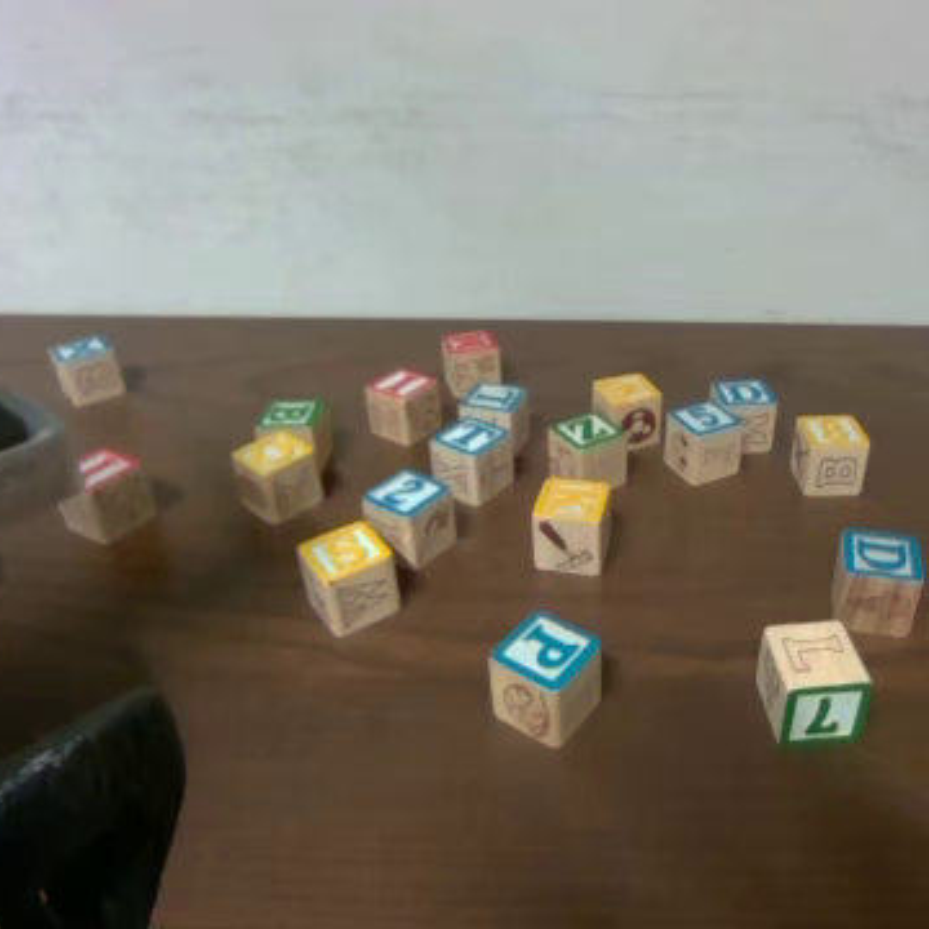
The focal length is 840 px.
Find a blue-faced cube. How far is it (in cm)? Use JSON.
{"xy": [545, 659], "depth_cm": 28.8}
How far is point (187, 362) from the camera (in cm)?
55.7
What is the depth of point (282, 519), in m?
0.405
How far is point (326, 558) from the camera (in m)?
0.335
